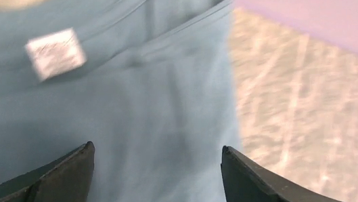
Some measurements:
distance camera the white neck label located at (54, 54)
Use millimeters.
I'd say 153 mm.
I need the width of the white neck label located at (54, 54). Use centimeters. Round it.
My estimate is 3 cm.
